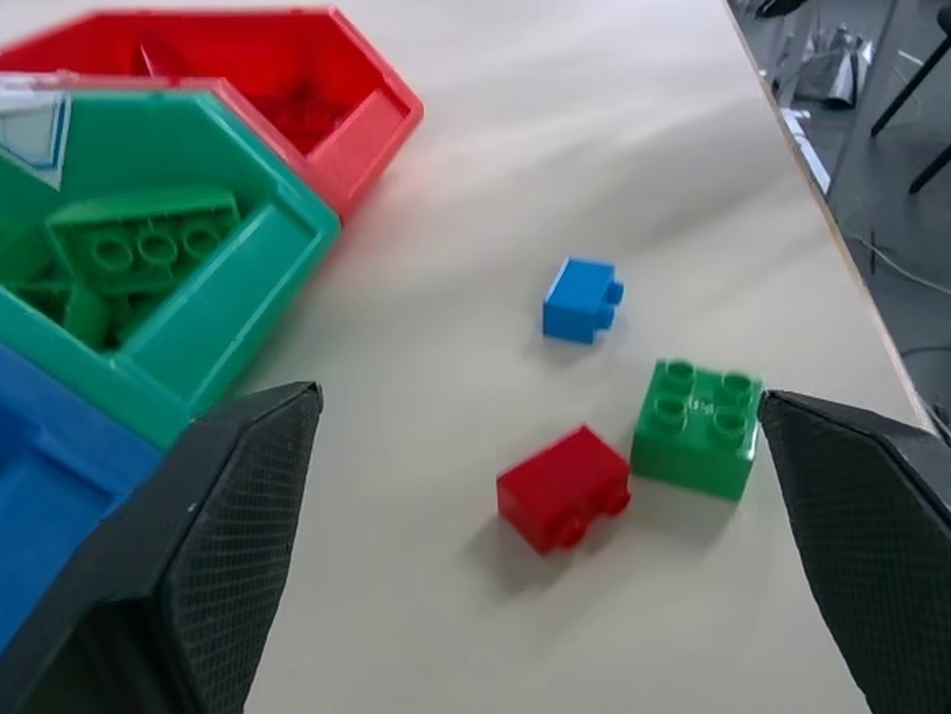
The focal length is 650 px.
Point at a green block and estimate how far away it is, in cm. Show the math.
Location: (698, 423)
Opposite edges: (642, 412), (755, 441)
Span in the image = √((755 - 642)² + (441 - 412)²) = 117 px
Physical span ≈ 3.1 cm
Distance from the camera = focal length × physical span / span in the image = 650 × 3.1 / 117 = 17.2 cm
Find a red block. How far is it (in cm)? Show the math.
Location: (570, 483)
Opposite edges: (516, 526), (616, 452)
Span in the image = √((616 - 516)² + (526 - 452)²) = 124 px
Physical span ≈ 3.4 cm
Distance from the camera = focal length × physical span / span in the image = 650 × 3.4 / 124 = 17.8 cm
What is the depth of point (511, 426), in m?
0.20
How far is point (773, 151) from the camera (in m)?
0.34
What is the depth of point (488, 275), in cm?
26.3
